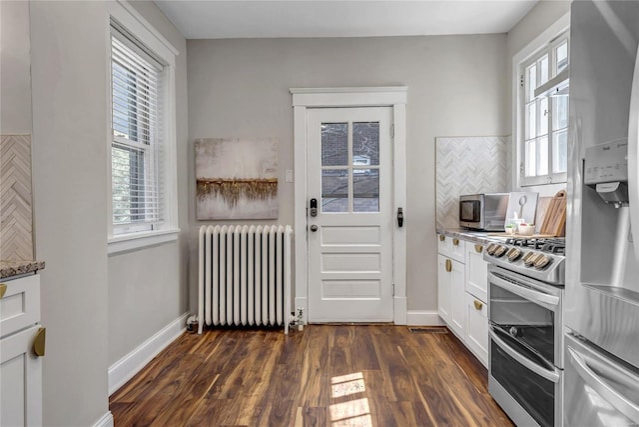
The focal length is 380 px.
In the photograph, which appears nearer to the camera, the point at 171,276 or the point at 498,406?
the point at 498,406

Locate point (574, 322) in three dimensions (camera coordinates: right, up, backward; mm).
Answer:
(871, -371, -1281)

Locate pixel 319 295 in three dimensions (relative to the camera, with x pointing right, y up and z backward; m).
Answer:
(0.00, -0.74, -3.41)

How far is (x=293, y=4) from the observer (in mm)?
2809

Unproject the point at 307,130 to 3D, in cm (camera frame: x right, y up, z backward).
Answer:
(-11, 75, -339)

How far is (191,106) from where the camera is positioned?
341cm

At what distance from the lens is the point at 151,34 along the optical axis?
2.72 metres

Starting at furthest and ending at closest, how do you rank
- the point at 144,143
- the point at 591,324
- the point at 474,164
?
the point at 474,164, the point at 144,143, the point at 591,324

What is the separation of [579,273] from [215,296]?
2.68 metres

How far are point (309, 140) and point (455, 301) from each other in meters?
1.83

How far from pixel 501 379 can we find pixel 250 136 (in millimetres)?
2636

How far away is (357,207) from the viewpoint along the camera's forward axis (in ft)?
11.2

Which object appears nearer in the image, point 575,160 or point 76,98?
point 575,160

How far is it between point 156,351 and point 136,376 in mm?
327

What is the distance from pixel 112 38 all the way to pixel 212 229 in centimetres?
156

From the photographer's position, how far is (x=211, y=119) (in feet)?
11.1

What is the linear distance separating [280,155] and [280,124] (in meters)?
0.28

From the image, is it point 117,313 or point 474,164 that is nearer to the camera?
point 117,313

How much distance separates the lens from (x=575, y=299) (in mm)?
1258

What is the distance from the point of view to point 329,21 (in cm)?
307

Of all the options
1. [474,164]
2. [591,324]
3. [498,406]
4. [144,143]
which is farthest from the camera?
[474,164]

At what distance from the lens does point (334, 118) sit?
3387 millimetres

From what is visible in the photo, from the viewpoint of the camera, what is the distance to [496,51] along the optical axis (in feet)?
10.9
